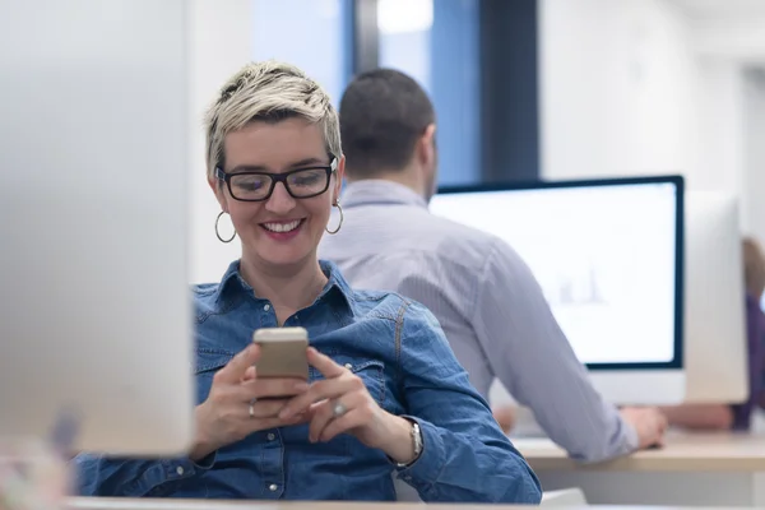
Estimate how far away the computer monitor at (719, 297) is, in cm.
280.3
